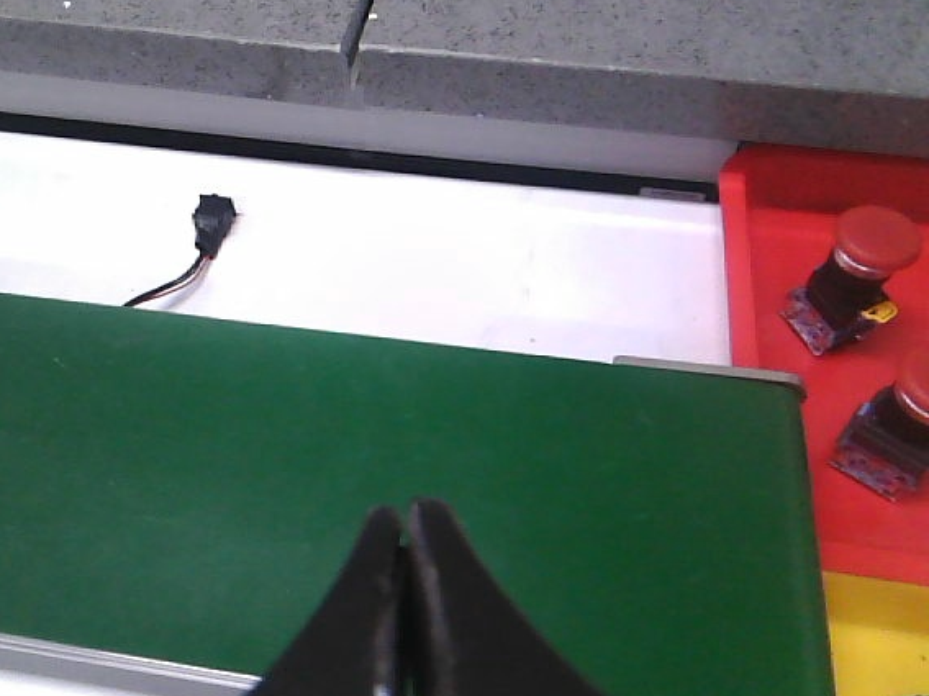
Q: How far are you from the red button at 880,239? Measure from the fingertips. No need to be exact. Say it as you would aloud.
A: thirty-five centimetres
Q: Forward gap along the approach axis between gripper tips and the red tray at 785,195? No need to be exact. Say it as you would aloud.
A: thirty-eight centimetres
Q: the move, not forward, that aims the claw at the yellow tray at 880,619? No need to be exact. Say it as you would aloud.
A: twenty centimetres to the right, sixteen centimetres down
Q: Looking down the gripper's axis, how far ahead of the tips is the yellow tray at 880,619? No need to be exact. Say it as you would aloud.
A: nineteen centimetres
